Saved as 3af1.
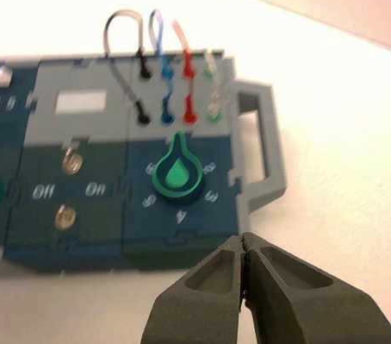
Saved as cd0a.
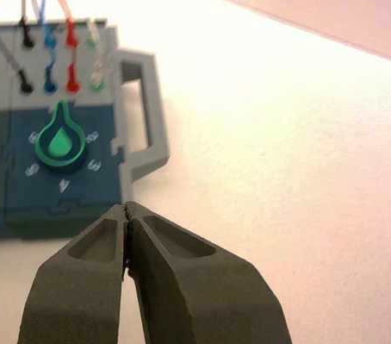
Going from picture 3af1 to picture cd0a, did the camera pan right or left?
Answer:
right
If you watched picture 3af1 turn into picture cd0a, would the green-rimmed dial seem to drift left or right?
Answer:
left
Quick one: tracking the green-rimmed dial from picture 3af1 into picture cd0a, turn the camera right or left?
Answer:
left
